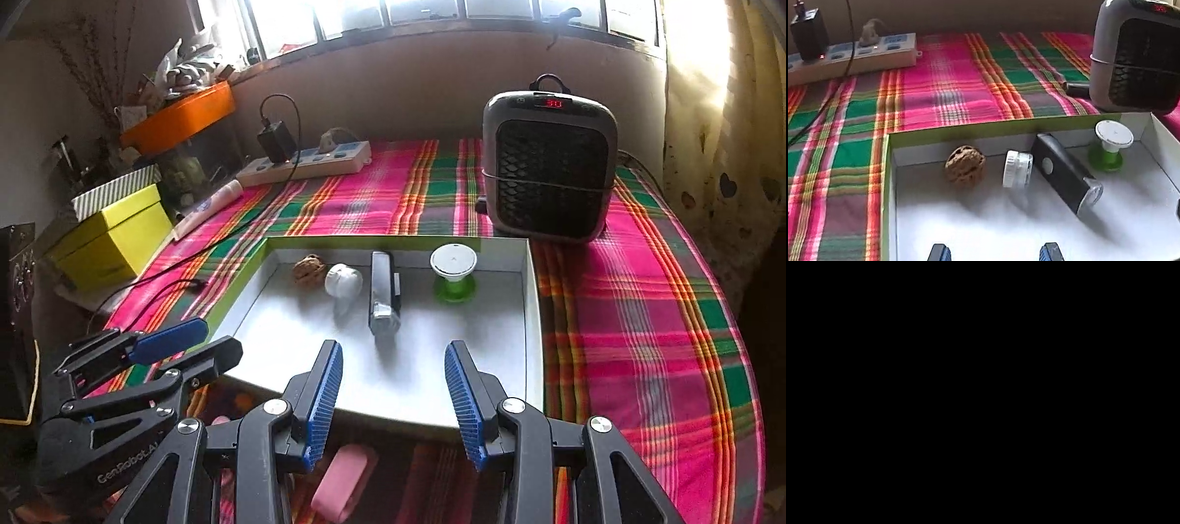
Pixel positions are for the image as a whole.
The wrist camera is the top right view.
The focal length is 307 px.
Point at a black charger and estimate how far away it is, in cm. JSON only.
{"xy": [809, 34], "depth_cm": 32.8}
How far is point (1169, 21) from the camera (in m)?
0.242
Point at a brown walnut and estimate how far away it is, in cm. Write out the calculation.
Pixel: (965, 166)
Edges: (954, 184), (978, 149)
Span in the image = sqrt((978 - 954)**2 + (184 - 149)**2) = 42 px
Actual span ~ 3.1 cm
Distance = focal length * actual span / span in the image = 307 * 3.1 / 42 = 22.7 cm
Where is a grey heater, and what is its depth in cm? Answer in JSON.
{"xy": [1144, 56], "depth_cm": 26.6}
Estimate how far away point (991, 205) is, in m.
0.220
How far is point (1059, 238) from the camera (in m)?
0.203
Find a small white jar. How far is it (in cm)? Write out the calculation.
Pixel: (1017, 169)
Edges: (1014, 188), (1020, 152)
Span in the image = sqrt((1020 - 1014)**2 + (188 - 152)**2) = 36 px
Actual span ~ 2.6 cm
Distance = focal length * actual span / span in the image = 307 * 2.6 / 36 = 22.2 cm
